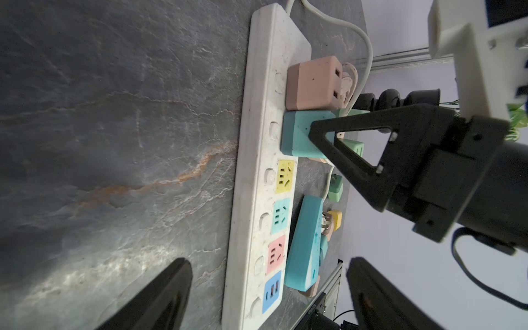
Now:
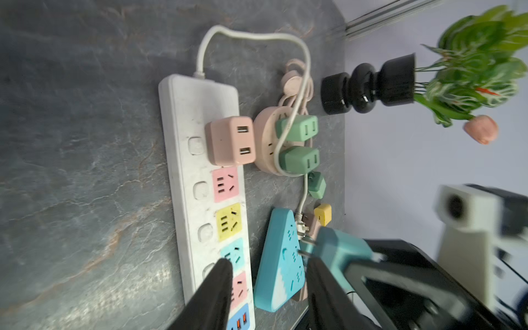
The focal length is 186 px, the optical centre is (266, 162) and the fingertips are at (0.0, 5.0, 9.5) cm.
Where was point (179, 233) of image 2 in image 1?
[244, 174]
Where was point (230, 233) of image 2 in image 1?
[284, 188]
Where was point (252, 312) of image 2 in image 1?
[282, 284]
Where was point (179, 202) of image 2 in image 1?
[254, 137]
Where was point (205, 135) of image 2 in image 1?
[287, 77]
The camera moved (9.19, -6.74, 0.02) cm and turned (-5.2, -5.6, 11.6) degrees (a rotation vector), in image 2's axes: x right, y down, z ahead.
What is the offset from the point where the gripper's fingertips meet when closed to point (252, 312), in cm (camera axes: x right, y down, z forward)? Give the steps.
Same point in image 1: (282, 284)
Lens distortion: small
With the camera's turn undone = (282, 284) rotated by (5.2, 5.6, -11.6) degrees = (321, 256)
Disparity in x = 321 − 252 = 69 px
Pixels from centre = 321 − 266 = 55 px
Depth = (focal length × move right − pixels from centre × move ahead) ÷ disparity = (186 × 9.19 − 55 × 0.02) ÷ 69 = (1709.34 − 1.1) ÷ 69 = 1708.24 ÷ 69 = 24.8 cm
Right of the camera ≈ -1.8 cm
Down from the camera ≈ 18.8 cm
From the fingertips = (right, down, depth) − fingertips = (-1.8, 18.8, 24.8) − (0.0, 5.0, 9.5) = (-1.8, 13.8, 15.3) cm
Is that point where the fingertips would close? no
